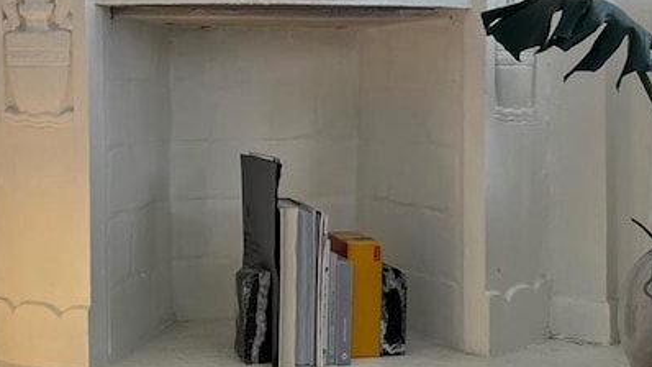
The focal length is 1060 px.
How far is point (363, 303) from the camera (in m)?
2.463
